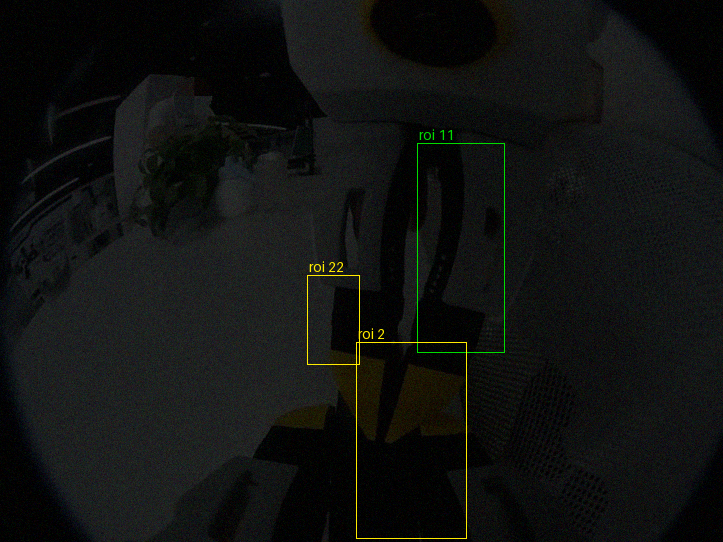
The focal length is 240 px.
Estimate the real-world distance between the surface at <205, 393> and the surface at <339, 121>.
~173 mm.
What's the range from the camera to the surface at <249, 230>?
~399 mm.
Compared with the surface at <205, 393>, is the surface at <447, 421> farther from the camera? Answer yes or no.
No.
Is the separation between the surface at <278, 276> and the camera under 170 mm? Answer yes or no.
No.
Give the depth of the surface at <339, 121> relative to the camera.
~64 mm.
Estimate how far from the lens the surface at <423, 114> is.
~55 mm.
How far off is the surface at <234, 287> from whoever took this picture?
~233 mm.
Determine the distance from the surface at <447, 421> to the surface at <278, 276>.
~231 mm.
